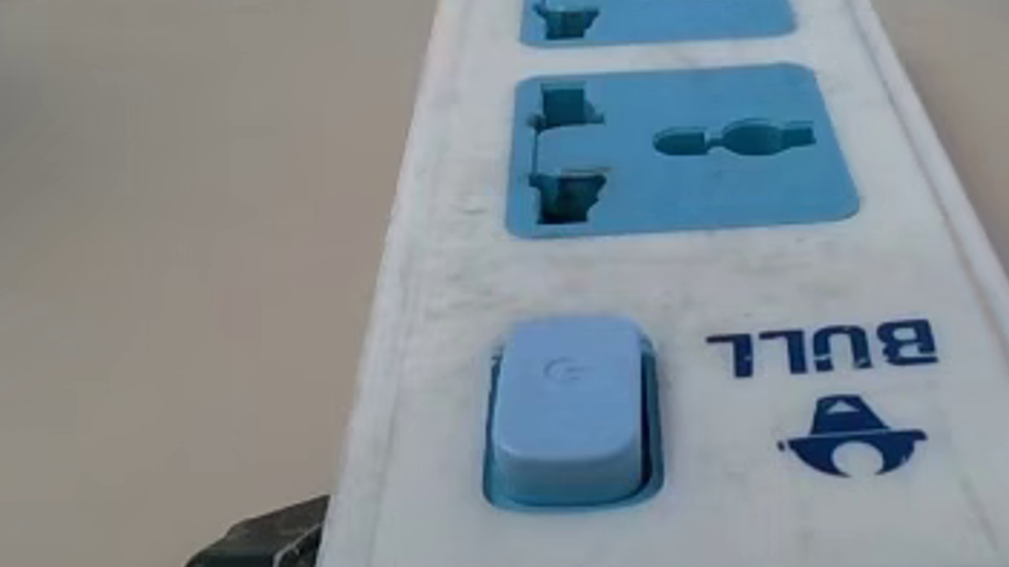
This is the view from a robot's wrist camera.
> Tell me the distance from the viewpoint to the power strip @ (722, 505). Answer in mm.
78 mm
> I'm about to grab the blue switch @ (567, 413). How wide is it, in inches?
0.4 in
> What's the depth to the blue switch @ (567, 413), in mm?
79 mm
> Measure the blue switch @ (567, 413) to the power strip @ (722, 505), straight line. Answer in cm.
1.2 cm
